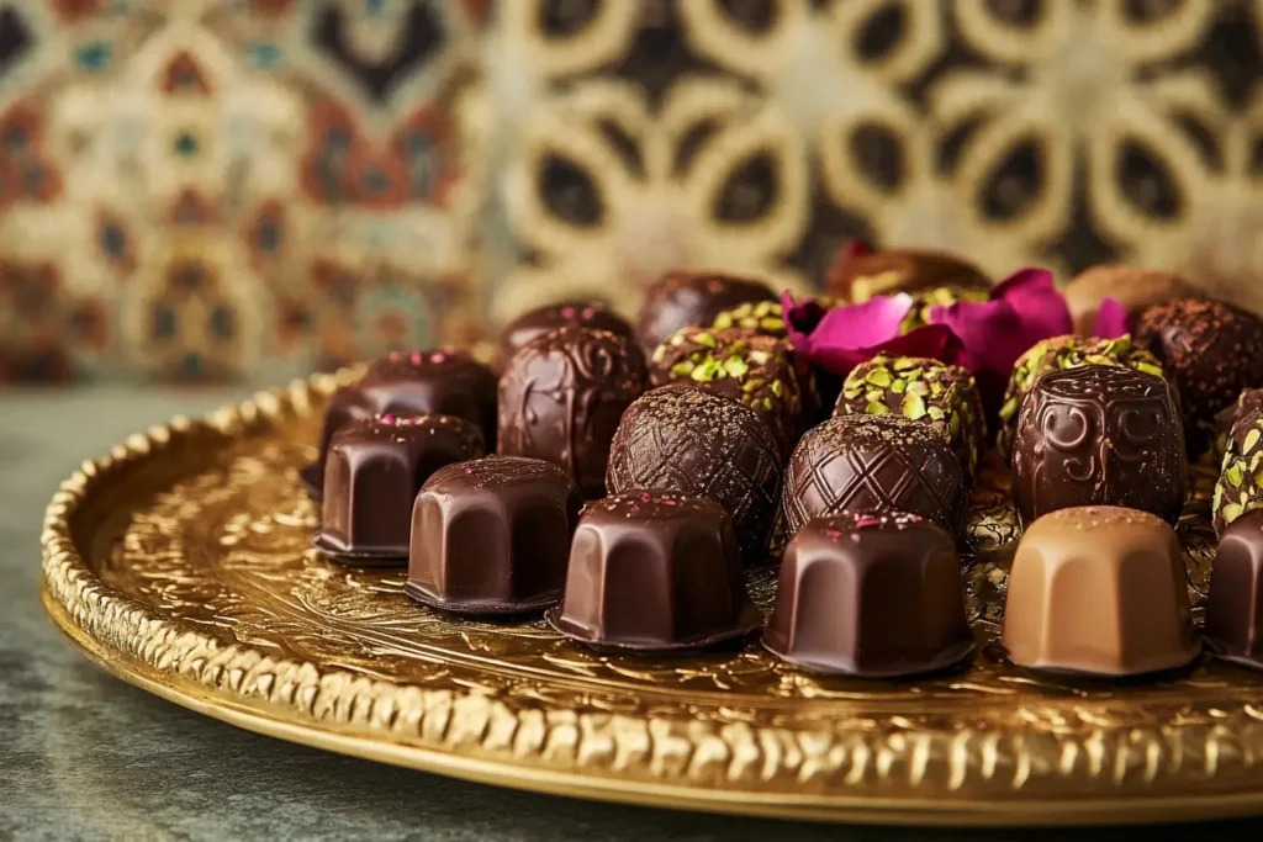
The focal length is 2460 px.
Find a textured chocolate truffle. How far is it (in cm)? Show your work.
Location: (870, 598)
Endpoints: (778, 596), (962, 598)
Size in pixels = sqrt((962 - 778)^2 + (598 - 596)^2) = 184 px
Physical size ≈ 2.8 cm
Distance from the camera = focal length * physical size / size in pixels = 2460 * 2.8 / 184 = 37.4 cm
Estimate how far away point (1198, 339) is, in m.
0.468
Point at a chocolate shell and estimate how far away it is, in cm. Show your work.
Location: (655, 575)
Endpoints: (567, 575), (741, 577)
Size in pixels = sqrt((741 - 567)^2 + (577 - 575)^2) = 174 px
Physical size ≈ 2.7 cm
Distance from the camera = focal length * physical size / size in pixels = 2460 * 2.7 / 174 = 38.2 cm
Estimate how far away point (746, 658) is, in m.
0.379
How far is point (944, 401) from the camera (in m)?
0.432
